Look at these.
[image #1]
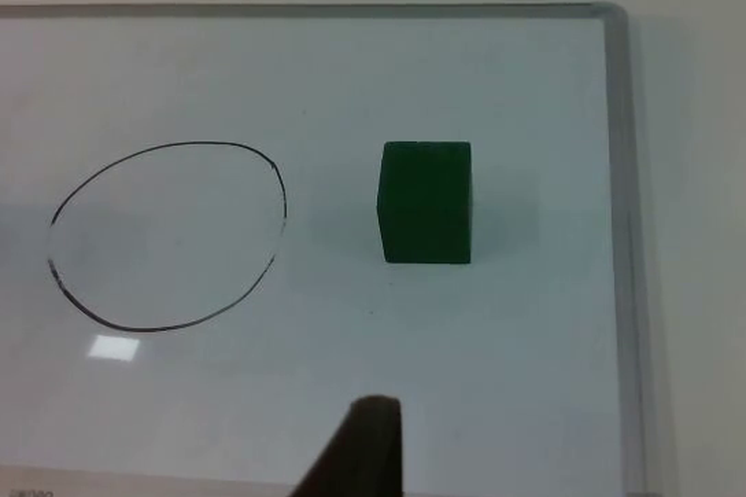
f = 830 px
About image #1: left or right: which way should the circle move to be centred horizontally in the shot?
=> Right.
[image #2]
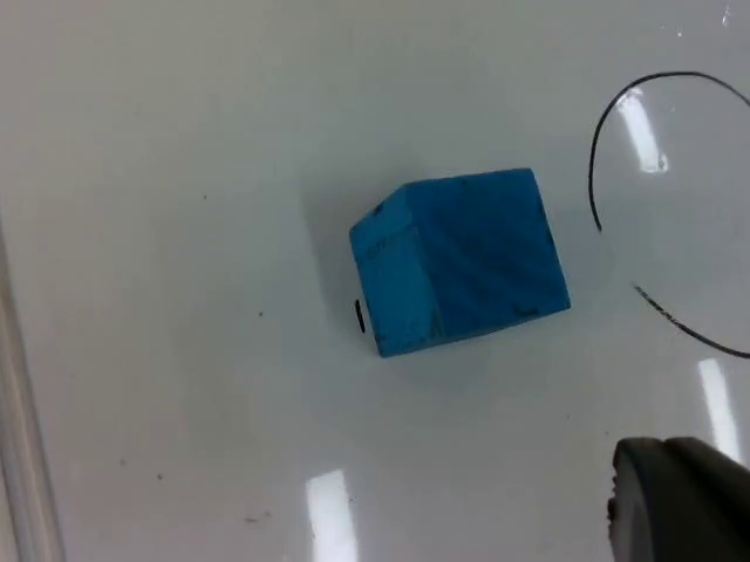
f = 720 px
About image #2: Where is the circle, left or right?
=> Right.
